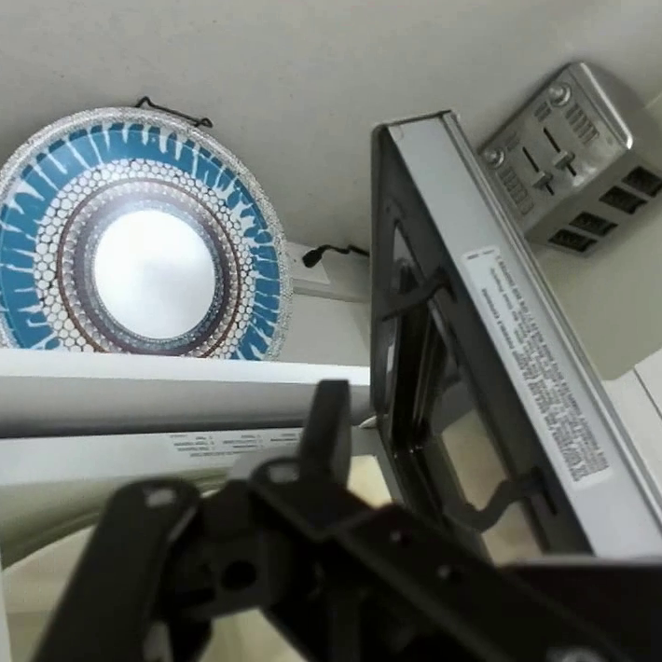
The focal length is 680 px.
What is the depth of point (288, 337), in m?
1.14
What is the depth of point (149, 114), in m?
0.88
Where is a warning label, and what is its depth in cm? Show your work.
Pixel: (531, 362)
Opposite edges: (478, 249), (591, 484)
Apparent size = sqrt((591 - 478)^2 + (484 - 249)^2) = 261 px
Real size: about 10.0 cm
Depth = focal length * real size / apparent size = 680 * 10.0 / 261 = 26.1 cm
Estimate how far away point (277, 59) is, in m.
0.89
